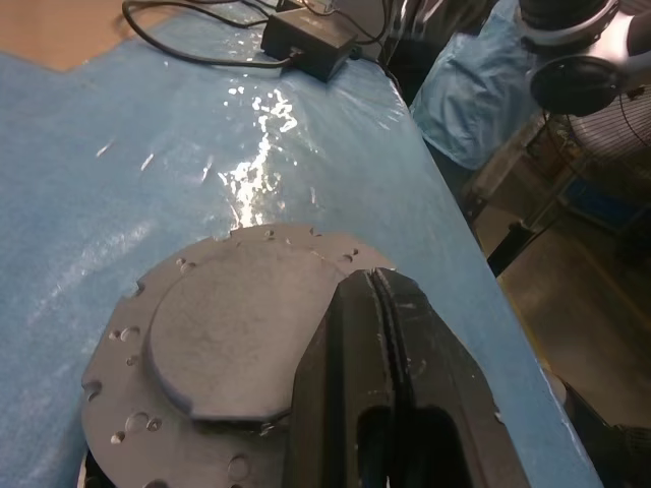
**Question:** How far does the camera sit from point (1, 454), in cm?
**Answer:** 11.2

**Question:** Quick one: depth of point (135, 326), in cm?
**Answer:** 10.6

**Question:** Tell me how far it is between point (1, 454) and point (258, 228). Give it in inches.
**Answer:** 3.8

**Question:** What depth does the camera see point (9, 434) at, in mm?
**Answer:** 116

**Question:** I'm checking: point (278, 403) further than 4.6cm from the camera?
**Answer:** Yes

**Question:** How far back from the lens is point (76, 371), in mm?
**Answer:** 136

